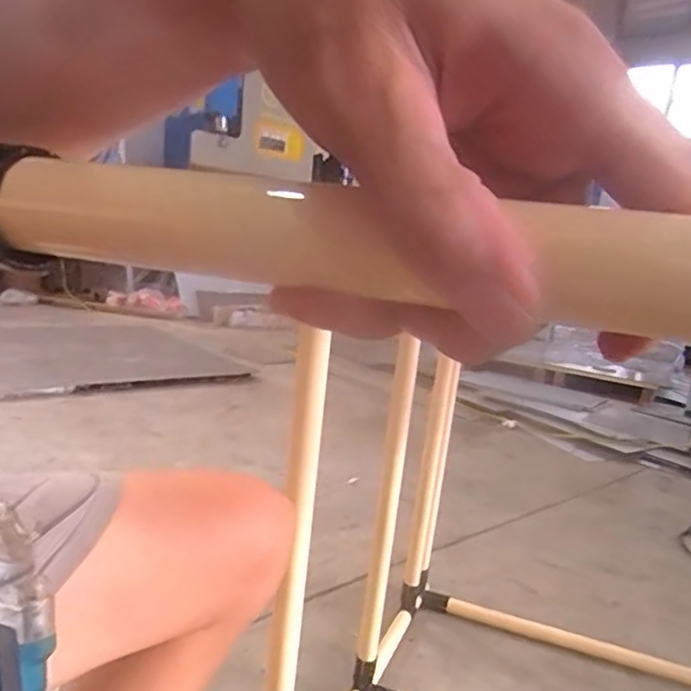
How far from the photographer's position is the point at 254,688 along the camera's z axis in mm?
951

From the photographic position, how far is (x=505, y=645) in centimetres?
108.4

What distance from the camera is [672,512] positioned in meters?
1.770

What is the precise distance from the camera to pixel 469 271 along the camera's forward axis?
128 millimetres

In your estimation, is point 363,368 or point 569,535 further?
point 363,368

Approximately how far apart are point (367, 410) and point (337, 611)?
115.5 cm

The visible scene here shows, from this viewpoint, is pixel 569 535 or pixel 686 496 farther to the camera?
pixel 686 496

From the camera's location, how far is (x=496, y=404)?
2.666 metres

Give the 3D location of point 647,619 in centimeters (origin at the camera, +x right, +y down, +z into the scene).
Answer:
(61.4, 55.6, 118.8)

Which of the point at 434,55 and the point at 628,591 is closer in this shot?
the point at 434,55

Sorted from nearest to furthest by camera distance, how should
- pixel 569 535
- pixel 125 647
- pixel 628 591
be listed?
pixel 125 647 < pixel 628 591 < pixel 569 535

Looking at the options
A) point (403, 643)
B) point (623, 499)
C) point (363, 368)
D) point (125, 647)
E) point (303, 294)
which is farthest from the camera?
point (363, 368)

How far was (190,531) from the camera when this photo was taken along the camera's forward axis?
17.50 inches

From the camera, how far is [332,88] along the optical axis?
13.0 cm

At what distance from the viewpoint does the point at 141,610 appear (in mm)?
435

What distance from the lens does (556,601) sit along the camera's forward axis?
4.096 feet

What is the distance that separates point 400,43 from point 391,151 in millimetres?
23

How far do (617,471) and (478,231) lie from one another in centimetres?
221.9

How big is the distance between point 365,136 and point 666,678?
118.8 centimetres

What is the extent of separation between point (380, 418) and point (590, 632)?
1226 millimetres

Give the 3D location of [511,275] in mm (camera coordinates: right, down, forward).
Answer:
(34, -14, 127)

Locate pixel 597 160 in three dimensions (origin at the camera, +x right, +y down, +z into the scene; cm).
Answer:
(5.7, -4.2, 14.1)
